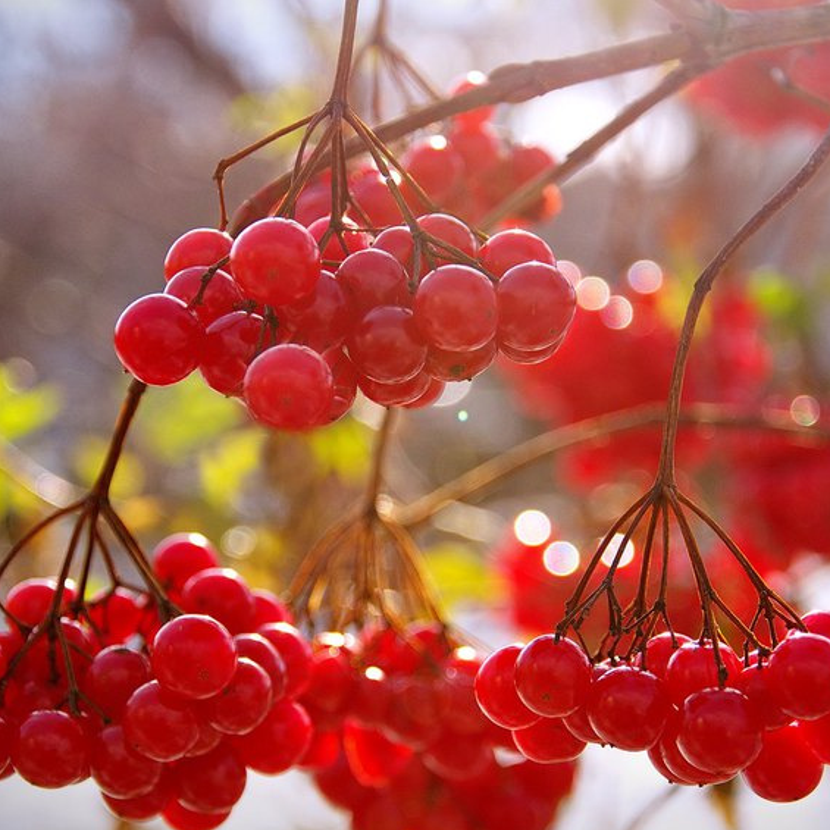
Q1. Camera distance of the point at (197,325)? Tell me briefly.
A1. Roughly 14.6 centimeters from the viewpoint.

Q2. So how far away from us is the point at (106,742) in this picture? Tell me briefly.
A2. Around 16.3 centimeters.

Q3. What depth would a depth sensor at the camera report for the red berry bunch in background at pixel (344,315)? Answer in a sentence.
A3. That's 14.5 centimeters.

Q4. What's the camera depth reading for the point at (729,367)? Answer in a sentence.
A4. The point at (729,367) sits about 33.6 centimeters away.

